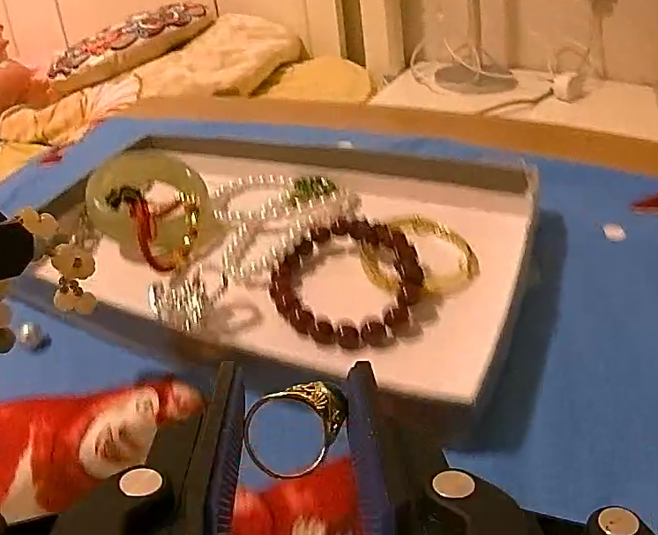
Please estimate how far point (618,110) lies from point (141,7).
Options: 0.41 m | 0.69 m | 1.17 m | 1.98 m
1.17 m
Please estimate how far point (188,117) lies from point (190,320).
Options: 0.31 m | 0.52 m
0.31 m
Please estimate how far point (13,11) lies from point (432,229).
Options: 1.85 m | 3.32 m | 0.58 m | 1.03 m
1.85 m
